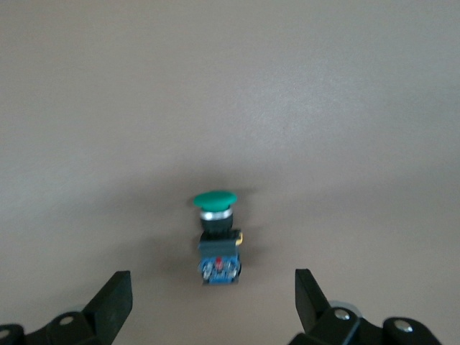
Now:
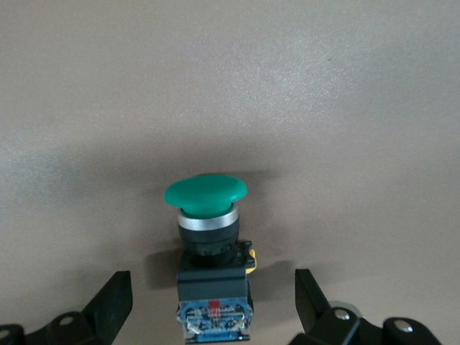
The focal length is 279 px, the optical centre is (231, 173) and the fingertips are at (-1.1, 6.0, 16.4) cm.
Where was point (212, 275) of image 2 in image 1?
[217, 243]
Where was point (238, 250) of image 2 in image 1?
[232, 232]
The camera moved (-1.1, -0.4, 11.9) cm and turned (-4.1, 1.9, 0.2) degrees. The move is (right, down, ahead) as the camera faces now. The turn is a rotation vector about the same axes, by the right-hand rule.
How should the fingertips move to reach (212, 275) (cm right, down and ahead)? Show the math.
Match in image 1: (217, 243)
Lens distortion: small
With the camera's turn undone = (217, 243) rotated by (4.1, -1.9, -0.2) degrees = (208, 222)
Shift in y = 222 - 275 = -53 px
Pixels from centre = 222 - 173 = 49 px
Depth = (focal length * move down - pixels from centre * move ahead) / shift = (279 * (-0.4) - 49 * 11.9) / (-53) = (-111.6 - 583.1) / (-53) = -694.7 / (-53) = 13.1 cm
Right of the camera = (x - centre x) * depth / focal length = (212 - 231) * 13.1 / 279 = -0.9 cm
Down from the camera = (y - centre y) * depth / focal length = (275 - 173) * 13.1 / 279 = 4.8 cm
Offset = (right, down, depth) - fingertips = (-0.9, 4.8, 13.1) - (-1.1, 6.0, 16.4) = (0.2, -1.2, -3.3) cm
Between the fingers? maybe
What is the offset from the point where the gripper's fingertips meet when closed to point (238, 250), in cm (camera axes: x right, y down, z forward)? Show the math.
Match in image 1: (232, 232)
Lens distortion: small
With the camera's turn undone = (232, 232) rotated by (4.1, -1.9, -0.2) degrees = (223, 211)
Shift in y = 211 - 250 = -39 px
Pixels from centre = 211 - 173 = 38 px
Depth = (focal length * move down - pixels from centre * move ahead) / shift = (279 * (-0.4) - 38 * 11.9) / (-39) = (-111.6 - 452.2) / (-39) = -563.8 / (-39) = 14.5 cm
Right of the camera = (x - centre x) * depth / focal length = (238 - 231) * 14.5 / 279 = 0.4 cm
Down from the camera = (y - centre y) * depth / focal length = (250 - 173) * 14.5 / 279 = 4.0 cm
Offset = (right, down, depth) - fingertips = (0.4, 4.0, 14.5) - (-1.1, 6.0, 16.4) = (1.5, -2.0, -1.9) cm
Between the fingers? no
